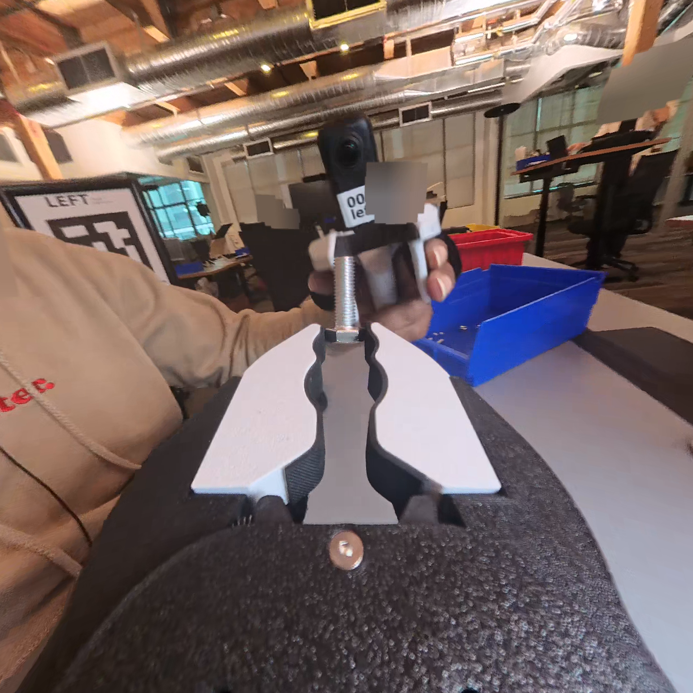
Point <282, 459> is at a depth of 6.9cm.
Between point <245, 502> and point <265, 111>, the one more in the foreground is point <245, 502>.
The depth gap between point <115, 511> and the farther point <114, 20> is 303.0cm.
